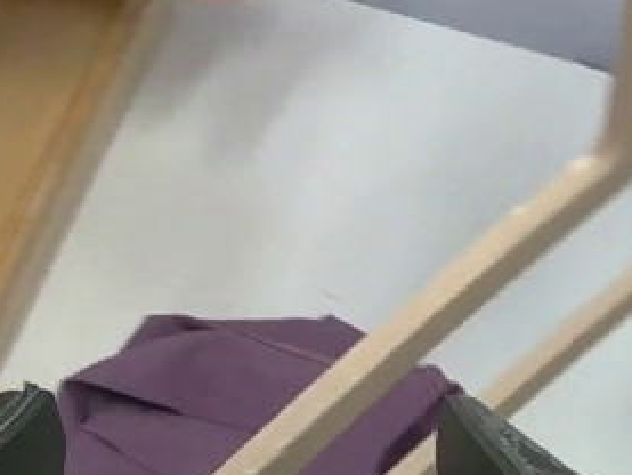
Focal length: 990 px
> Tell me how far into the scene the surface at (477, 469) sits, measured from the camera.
about 11.7 cm
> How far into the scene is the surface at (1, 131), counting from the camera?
about 66.5 cm
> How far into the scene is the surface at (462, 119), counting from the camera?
about 74.4 cm
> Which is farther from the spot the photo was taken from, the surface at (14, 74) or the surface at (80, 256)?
the surface at (14, 74)
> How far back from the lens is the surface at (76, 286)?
about 59.6 cm
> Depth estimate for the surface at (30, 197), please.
about 57.0 cm
